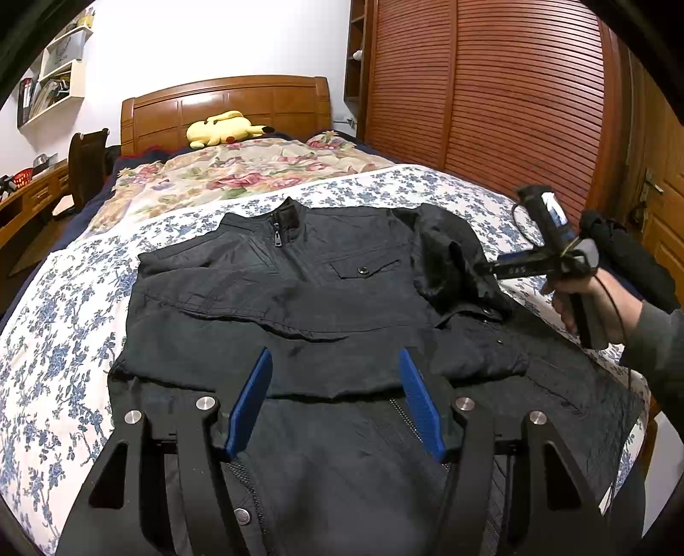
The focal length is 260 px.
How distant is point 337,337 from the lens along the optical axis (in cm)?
27.5

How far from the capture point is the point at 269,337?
0.845 feet

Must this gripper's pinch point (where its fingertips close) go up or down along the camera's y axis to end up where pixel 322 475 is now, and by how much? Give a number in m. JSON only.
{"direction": "down", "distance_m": 0.097}

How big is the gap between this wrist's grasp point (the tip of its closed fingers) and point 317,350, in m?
0.137

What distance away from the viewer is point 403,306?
32.6 cm

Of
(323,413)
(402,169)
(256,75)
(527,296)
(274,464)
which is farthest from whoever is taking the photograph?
(256,75)

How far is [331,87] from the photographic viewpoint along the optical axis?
1.522 meters

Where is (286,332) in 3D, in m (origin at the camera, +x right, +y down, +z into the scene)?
(-0.051, 0.045, 0.268)

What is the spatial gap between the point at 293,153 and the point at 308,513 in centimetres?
131.4

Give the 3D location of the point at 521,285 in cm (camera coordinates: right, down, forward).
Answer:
(32.4, -0.6, 37.8)

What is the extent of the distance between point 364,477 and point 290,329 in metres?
0.167

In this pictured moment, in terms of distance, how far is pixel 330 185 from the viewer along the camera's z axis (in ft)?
2.265

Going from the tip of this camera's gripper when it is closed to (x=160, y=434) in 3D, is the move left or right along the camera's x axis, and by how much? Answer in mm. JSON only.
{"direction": "left", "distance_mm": 56}

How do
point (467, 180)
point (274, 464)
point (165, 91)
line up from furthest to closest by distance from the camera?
point (165, 91) → point (467, 180) → point (274, 464)

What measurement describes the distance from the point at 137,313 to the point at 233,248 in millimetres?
195

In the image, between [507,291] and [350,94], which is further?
[350,94]

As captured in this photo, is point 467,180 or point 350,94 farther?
point 350,94

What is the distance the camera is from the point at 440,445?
6.2 cm

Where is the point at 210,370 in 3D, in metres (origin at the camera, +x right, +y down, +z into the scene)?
(-0.121, 0.079, 0.226)

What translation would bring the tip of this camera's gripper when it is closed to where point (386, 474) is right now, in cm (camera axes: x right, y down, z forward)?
(3.6, 9.7, 2.0)

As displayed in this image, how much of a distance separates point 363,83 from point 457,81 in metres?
0.707

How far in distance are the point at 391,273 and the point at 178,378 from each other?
309 mm

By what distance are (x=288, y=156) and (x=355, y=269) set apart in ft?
3.133

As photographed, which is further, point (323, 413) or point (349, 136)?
point (349, 136)

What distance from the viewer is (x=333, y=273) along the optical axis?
37.8 cm

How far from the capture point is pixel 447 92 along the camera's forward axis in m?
0.807

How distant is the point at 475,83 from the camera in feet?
2.201
